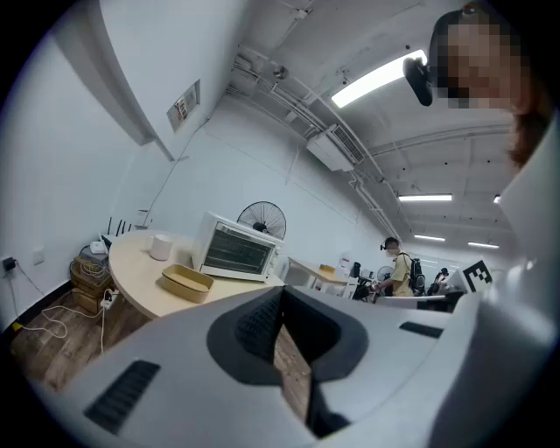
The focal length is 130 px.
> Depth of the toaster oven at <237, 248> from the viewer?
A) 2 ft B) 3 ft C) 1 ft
A
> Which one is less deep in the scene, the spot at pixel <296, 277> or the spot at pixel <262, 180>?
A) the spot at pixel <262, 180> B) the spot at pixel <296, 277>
A
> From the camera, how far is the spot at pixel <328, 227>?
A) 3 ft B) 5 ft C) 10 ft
C
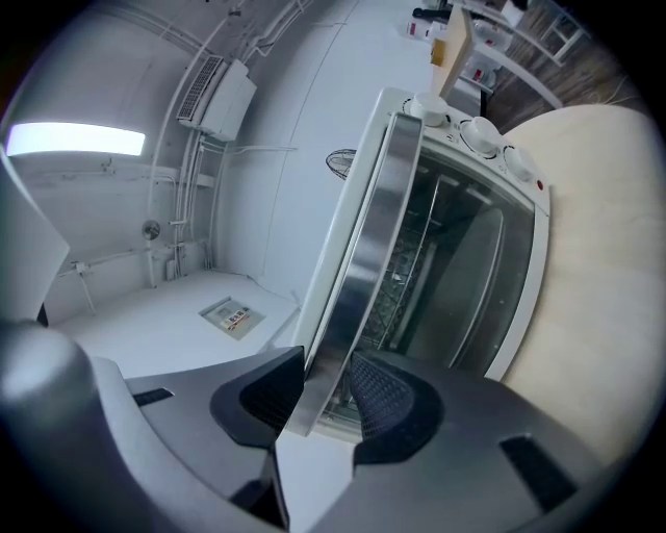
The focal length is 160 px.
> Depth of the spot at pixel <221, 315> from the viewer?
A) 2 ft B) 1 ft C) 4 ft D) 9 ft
C
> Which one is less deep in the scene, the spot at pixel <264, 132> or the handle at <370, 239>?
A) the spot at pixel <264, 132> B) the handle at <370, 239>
B
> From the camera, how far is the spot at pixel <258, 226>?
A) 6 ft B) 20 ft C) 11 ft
A
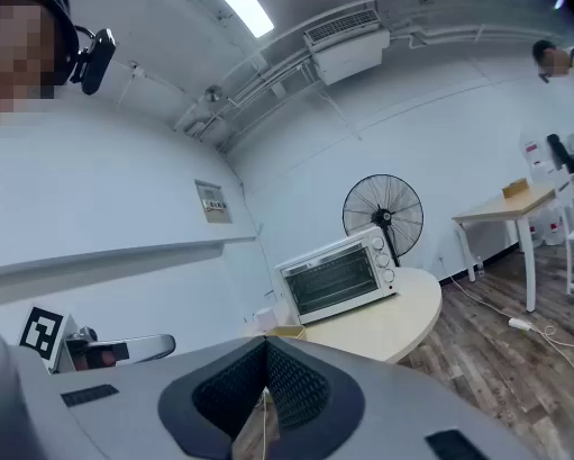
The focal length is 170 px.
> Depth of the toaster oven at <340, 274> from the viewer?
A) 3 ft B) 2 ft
B
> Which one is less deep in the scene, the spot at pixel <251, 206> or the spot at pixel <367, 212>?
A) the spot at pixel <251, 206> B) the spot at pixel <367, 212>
B
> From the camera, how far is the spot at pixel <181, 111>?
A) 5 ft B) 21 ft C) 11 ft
A
